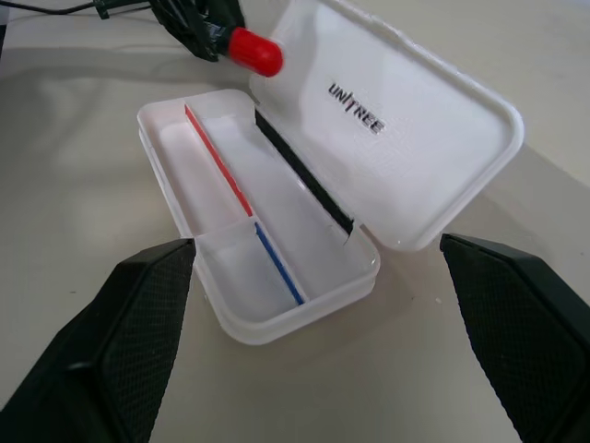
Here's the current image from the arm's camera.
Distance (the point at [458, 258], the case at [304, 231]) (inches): 5.2
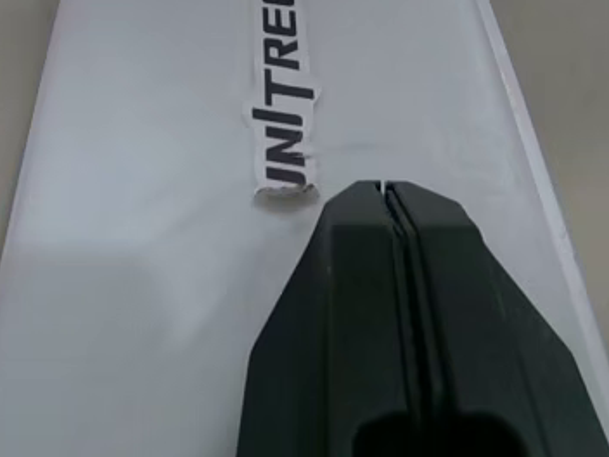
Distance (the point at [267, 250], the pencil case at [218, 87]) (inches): 1.2
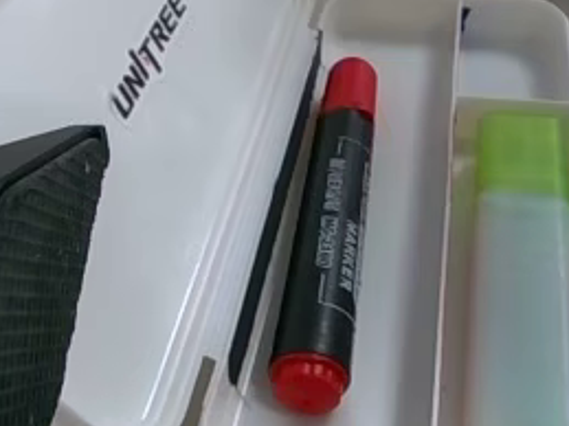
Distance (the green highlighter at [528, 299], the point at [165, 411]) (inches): 3.3
